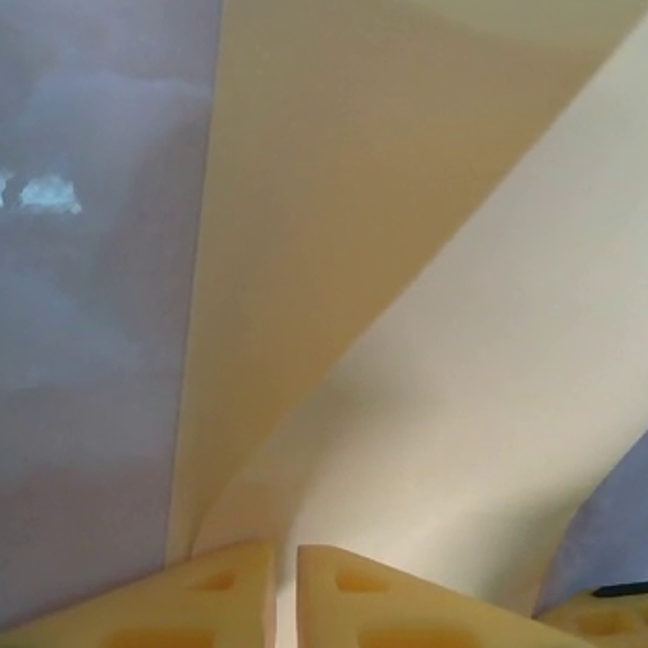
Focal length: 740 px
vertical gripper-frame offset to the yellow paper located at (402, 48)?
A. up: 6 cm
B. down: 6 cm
A

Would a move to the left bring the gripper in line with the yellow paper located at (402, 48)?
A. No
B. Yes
A

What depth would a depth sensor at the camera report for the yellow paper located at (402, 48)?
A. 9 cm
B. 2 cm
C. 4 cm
A

